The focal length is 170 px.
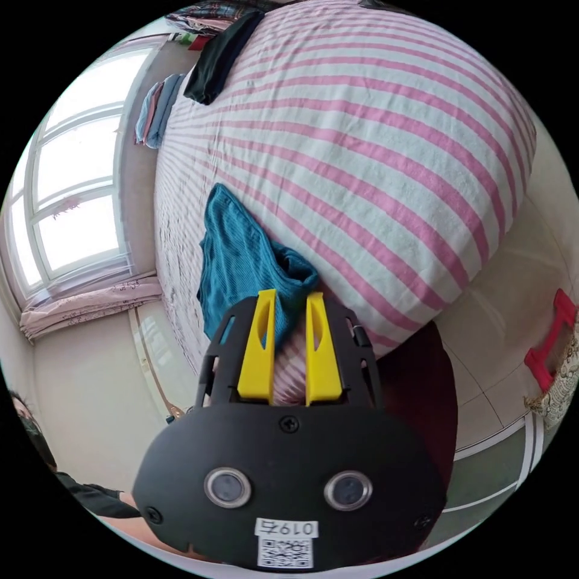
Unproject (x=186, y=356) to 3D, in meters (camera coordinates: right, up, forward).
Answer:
(-1.335, -0.773, 1.776)

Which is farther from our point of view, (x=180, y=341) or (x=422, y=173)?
(x=180, y=341)

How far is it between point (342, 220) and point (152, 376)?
8.077ft

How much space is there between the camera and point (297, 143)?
171 millimetres

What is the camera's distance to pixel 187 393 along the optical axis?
1.54m

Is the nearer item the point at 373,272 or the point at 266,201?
the point at 373,272

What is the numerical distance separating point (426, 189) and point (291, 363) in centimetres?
32.6

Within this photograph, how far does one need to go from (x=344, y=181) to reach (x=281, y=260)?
127mm

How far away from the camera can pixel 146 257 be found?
6.117 ft

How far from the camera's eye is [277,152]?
0.20m

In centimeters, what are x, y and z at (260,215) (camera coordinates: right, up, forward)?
(-5.5, 13.5, 26.6)

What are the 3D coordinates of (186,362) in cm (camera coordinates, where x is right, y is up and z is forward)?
(-133.0, -84.9, 176.4)

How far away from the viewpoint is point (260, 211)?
26.3 cm

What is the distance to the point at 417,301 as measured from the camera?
145mm

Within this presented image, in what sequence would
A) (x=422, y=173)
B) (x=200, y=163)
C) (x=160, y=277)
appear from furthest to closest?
(x=160, y=277) → (x=200, y=163) → (x=422, y=173)

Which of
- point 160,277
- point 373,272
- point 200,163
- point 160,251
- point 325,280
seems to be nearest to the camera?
point 373,272

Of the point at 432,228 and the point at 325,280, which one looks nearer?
the point at 432,228

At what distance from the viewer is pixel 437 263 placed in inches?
4.64

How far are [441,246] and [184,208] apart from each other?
32.42 inches

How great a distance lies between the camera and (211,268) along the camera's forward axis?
46.1 cm

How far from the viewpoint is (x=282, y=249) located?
22.9 cm

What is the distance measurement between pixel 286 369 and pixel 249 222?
290mm

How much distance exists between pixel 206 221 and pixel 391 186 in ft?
1.37
